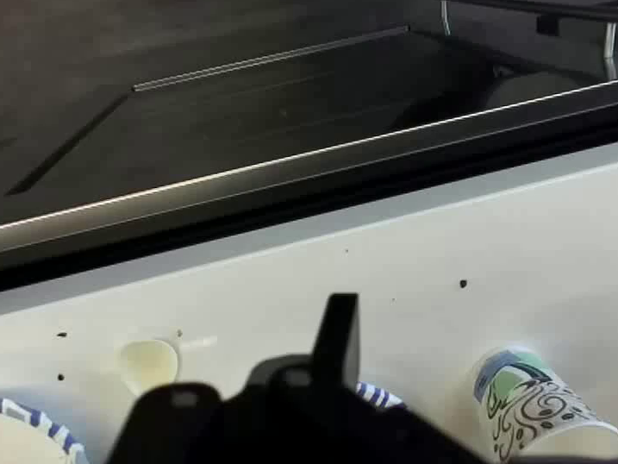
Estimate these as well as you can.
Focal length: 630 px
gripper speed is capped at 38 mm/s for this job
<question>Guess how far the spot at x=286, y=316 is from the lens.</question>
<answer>0.438 m.</answer>
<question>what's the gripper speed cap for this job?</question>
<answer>38 mm/s</answer>
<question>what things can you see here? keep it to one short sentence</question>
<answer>there's a patterned paper cup, a small cream-colored cup, two round things with blue and white rims, some dark specks, a white surface and a dark glossy panel, with the black gripper in front.</answer>
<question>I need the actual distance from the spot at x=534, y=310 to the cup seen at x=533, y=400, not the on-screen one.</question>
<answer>0.086 m.</answer>
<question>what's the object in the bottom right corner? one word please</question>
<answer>cup</answer>
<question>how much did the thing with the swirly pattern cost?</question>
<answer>can't tell from the photo</answer>
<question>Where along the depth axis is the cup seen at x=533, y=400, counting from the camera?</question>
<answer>0.384 m.</answer>
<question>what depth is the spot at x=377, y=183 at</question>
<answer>0.471 m.</answer>
